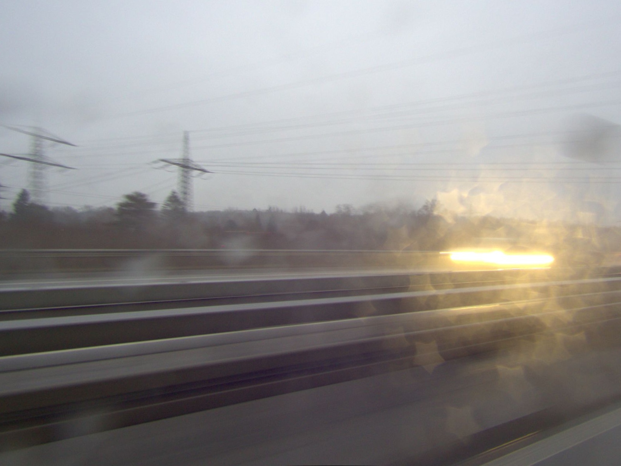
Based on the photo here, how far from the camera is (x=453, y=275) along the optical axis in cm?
557

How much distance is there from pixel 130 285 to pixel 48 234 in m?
16.7

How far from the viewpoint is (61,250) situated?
14690 mm

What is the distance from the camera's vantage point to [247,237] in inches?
826

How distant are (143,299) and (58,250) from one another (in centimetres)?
1332

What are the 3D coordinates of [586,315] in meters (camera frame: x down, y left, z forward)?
(1.01, -3.52, 4.64)

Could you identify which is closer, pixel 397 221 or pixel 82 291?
pixel 82 291

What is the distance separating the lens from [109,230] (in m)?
18.6

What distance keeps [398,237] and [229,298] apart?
23267 millimetres

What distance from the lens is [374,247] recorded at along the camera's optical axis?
2104 cm

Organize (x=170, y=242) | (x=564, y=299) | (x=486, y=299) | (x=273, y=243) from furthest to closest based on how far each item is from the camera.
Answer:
1. (x=273, y=243)
2. (x=170, y=242)
3. (x=564, y=299)
4. (x=486, y=299)

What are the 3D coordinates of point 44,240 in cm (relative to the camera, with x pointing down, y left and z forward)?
(30, 1125, 1697)

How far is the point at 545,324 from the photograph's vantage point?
420 cm

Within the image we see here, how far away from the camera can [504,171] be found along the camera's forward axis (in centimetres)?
617

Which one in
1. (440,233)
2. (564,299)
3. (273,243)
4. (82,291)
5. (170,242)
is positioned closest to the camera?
(82,291)

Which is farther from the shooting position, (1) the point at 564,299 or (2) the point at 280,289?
(1) the point at 564,299

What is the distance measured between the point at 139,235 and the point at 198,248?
412 cm

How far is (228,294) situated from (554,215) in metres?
5.06

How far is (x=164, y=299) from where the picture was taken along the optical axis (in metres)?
3.93

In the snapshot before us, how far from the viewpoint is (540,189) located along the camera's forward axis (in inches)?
227

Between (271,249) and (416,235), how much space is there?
1237cm

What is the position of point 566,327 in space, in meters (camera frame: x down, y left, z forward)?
(1.06, -3.00, 4.29)

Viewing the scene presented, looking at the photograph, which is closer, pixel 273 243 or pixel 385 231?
pixel 273 243
